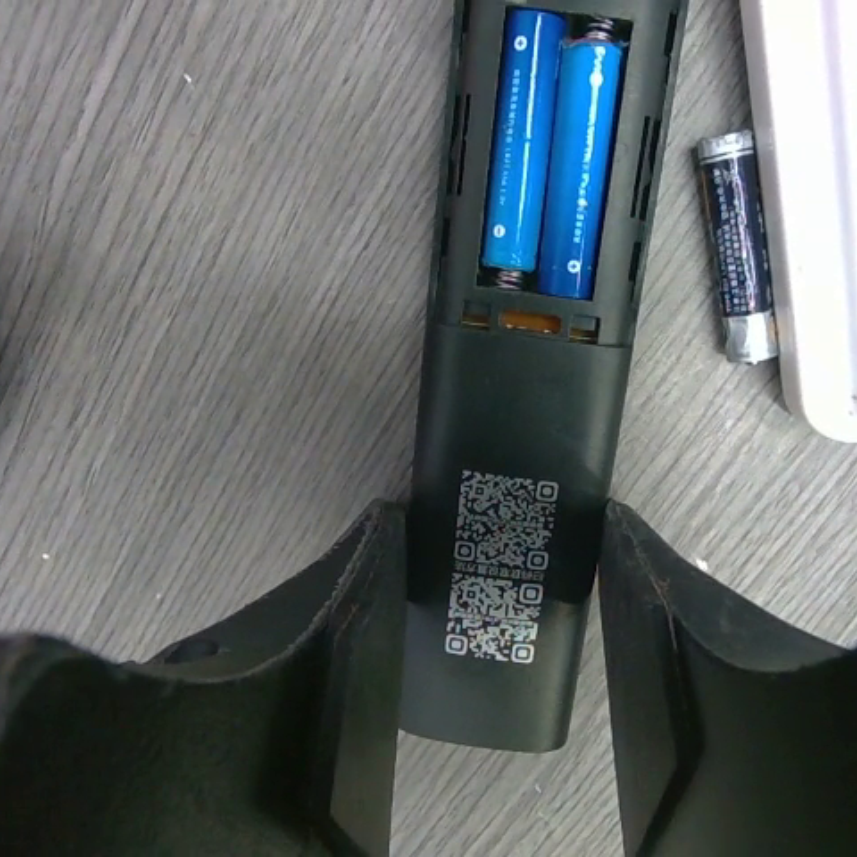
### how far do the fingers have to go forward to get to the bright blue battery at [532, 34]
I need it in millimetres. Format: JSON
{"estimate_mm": 44}

